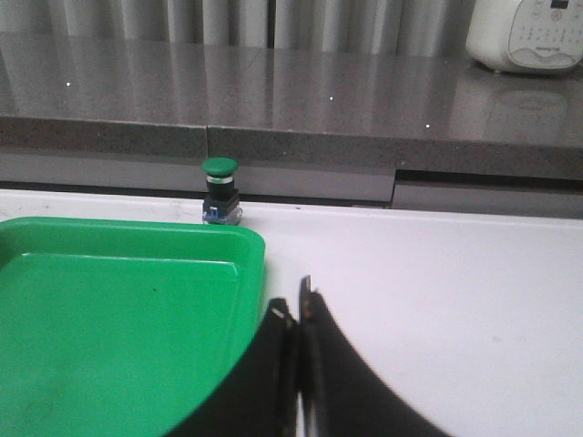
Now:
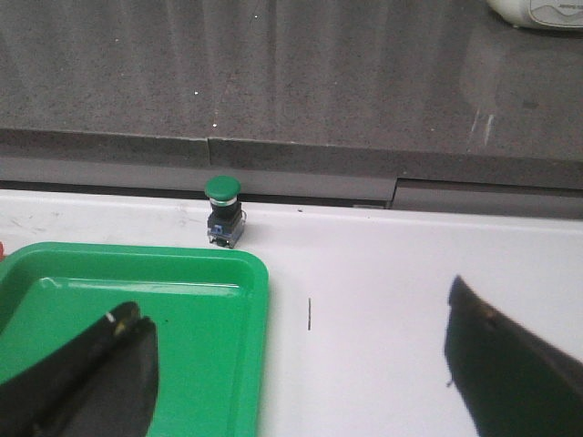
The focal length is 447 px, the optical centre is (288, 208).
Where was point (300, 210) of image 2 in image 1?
[298, 208]
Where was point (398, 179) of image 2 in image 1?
[396, 173]
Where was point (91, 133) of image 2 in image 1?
[90, 121]
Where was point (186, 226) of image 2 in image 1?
[180, 218]
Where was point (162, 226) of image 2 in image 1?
[155, 217]
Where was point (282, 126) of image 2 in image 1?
[280, 121]
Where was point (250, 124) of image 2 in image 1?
[248, 119]
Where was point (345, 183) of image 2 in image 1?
[343, 179]
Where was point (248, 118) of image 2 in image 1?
[246, 116]
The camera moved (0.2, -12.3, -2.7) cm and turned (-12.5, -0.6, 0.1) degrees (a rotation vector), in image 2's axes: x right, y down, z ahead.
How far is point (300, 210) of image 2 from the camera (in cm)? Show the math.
Same point in image 1: (298, 208)
Lens distortion: small
Without the rotation = (298, 208) rotated by (12.5, 0.6, -0.1) degrees = (303, 109)
Shift in y = 109 − 210 = -101 px
Pixels from centre = 109 − 208 = -99 px
Depth = (focal length × move down − pixels from centre × move ahead) ÷ shift = (447 × (-12.3) − (-99) × (-2.7)) ÷ (-101) = (-5498.1 − 267.3) ÷ (-101) = -5765.4 ÷ (-101) = 57.1 cm
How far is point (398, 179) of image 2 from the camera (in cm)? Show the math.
Same point in image 1: (396, 173)
Lens distortion: small
Without the rotation = (396, 173) rotated by (12.5, 0.6, -0.1) degrees = (406, 71)
Shift in y = 71 − 179 = -108 px
Pixels from centre = 71 − 208 = -137 px
Depth = (focal length × move down − pixels from centre × move ahead) ÷ shift = (447 × (-12.3) − (-137) × (-2.7)) ÷ (-108) = (-5498.1 − 369.9) ÷ (-108) = -5868 ÷ (-108) = 54.3 cm
